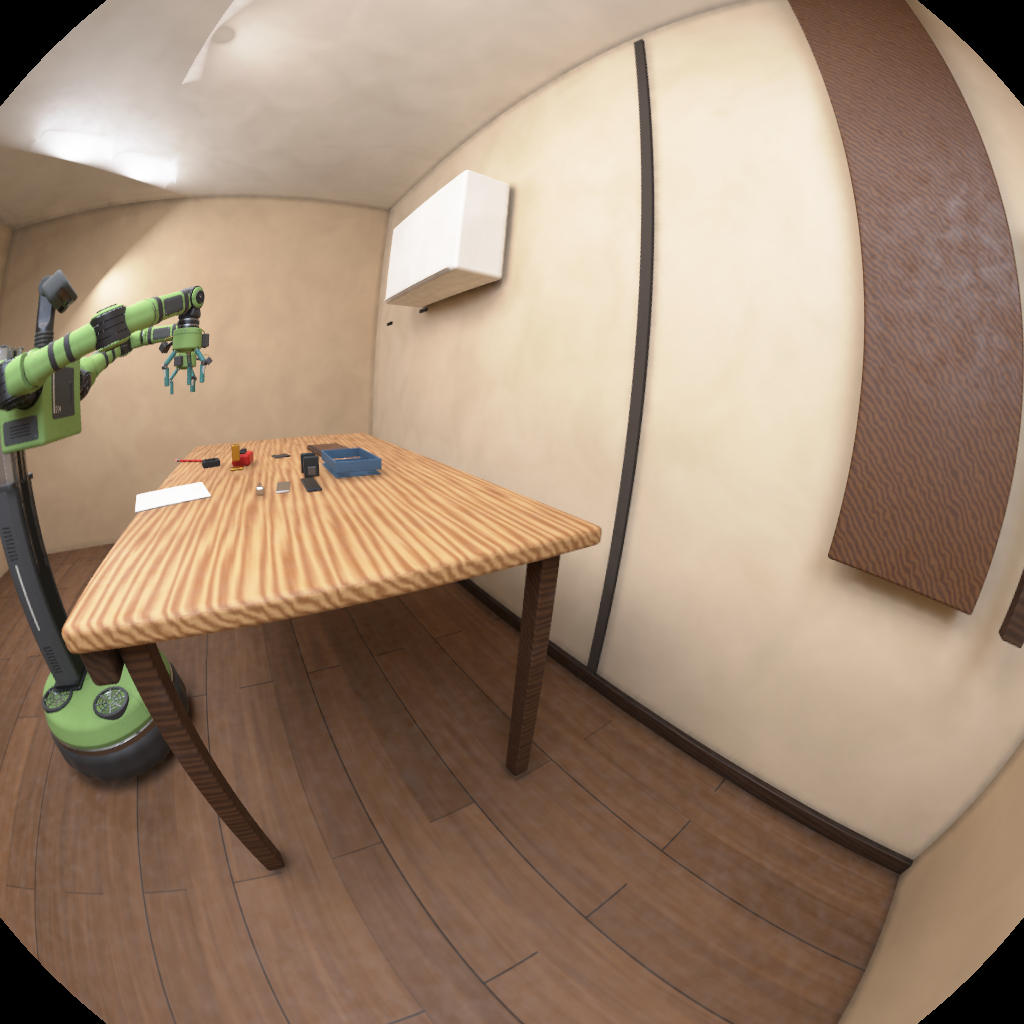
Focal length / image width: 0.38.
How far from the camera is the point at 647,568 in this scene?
1.145 metres

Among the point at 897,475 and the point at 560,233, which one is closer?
the point at 897,475

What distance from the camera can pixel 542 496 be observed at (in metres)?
1.496

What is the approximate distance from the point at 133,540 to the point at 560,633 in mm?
1419

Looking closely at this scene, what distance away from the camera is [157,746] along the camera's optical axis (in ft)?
2.177

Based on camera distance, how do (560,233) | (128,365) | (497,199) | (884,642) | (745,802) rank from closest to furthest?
(884,642) → (745,802) → (560,233) → (497,199) → (128,365)

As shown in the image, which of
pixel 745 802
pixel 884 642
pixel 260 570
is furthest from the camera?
pixel 745 802

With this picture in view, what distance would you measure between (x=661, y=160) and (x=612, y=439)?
3.134ft

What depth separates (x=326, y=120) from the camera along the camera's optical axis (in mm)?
1187

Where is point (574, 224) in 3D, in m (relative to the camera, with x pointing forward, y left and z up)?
(1.144, -0.225, 1.036)

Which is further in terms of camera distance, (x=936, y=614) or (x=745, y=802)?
(x=745, y=802)

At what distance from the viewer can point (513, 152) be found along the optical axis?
130.2 centimetres

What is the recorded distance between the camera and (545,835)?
2.534 feet

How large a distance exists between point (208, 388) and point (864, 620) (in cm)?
357.4

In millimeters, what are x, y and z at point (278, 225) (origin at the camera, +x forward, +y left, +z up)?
(2044, 1763, 2164)

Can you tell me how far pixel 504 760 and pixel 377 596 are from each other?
33.09 inches

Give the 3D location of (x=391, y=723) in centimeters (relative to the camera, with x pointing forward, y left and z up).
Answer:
(111.6, 39.3, -69.0)

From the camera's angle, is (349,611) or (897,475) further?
(349,611)

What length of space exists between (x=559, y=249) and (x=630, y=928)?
6.698 feet

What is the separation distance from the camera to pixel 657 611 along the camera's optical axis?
3.699 feet

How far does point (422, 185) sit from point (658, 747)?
3373 millimetres

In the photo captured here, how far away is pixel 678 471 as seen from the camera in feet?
3.348

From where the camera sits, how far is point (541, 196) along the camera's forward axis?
1236 mm
